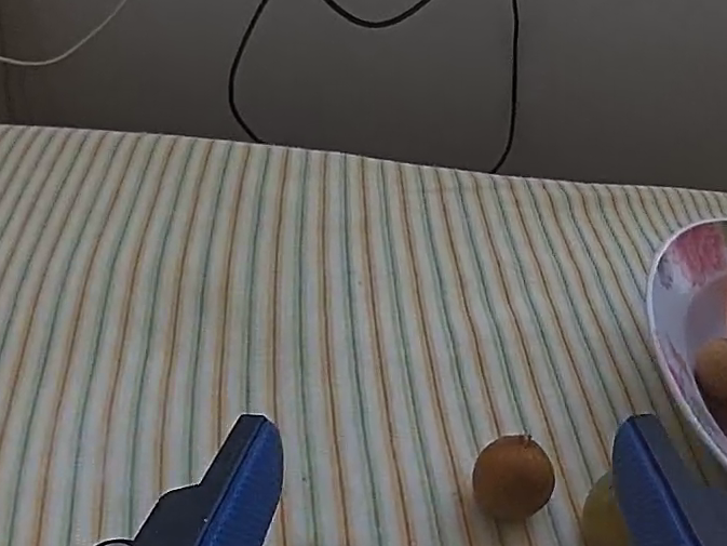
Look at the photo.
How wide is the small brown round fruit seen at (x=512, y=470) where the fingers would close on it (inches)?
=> 1.0 inches.
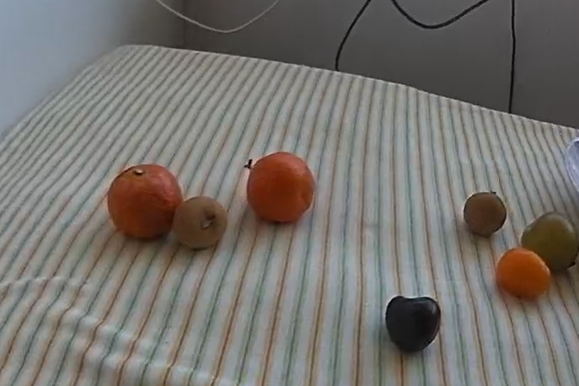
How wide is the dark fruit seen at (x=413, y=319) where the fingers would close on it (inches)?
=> 0.9 inches.
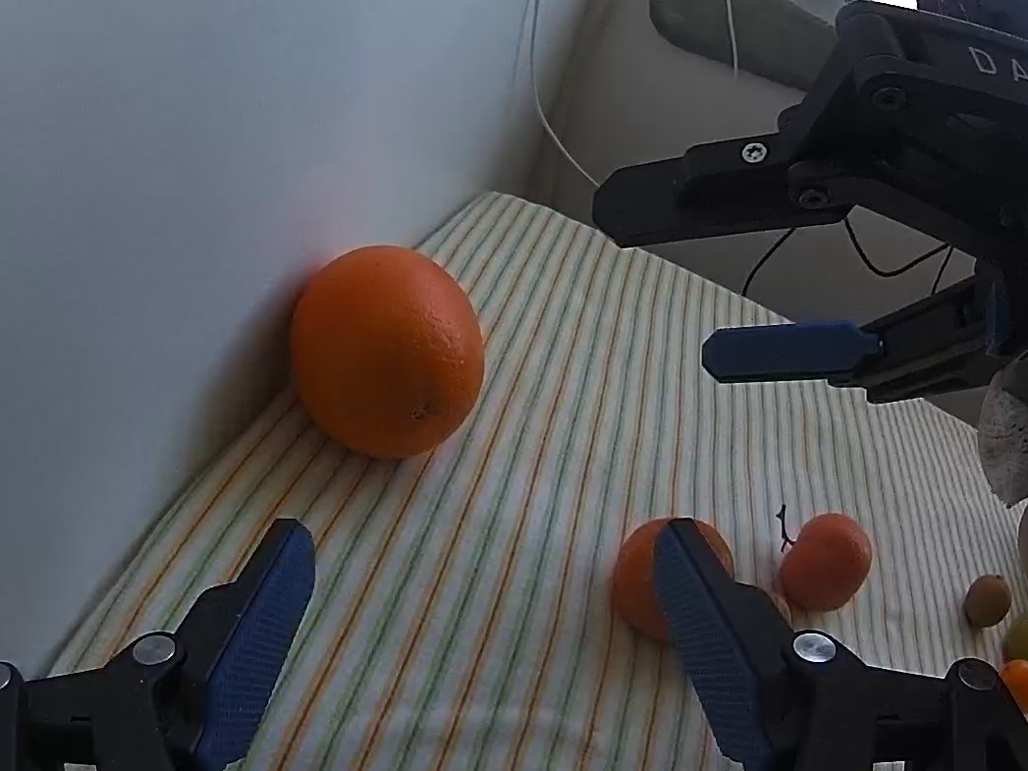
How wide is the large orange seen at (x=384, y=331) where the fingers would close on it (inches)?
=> 2.4 inches.
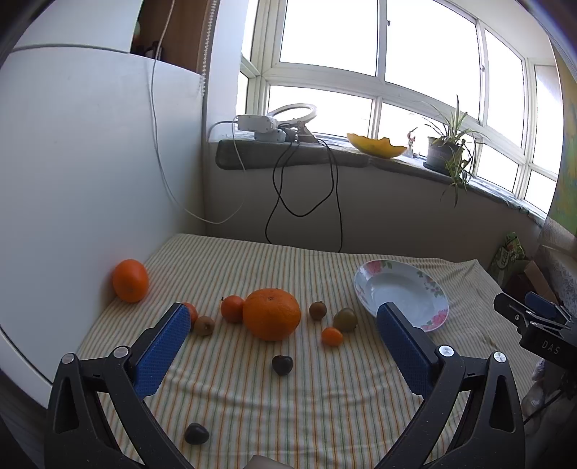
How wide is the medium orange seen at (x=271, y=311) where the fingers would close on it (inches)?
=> 2.8 inches.
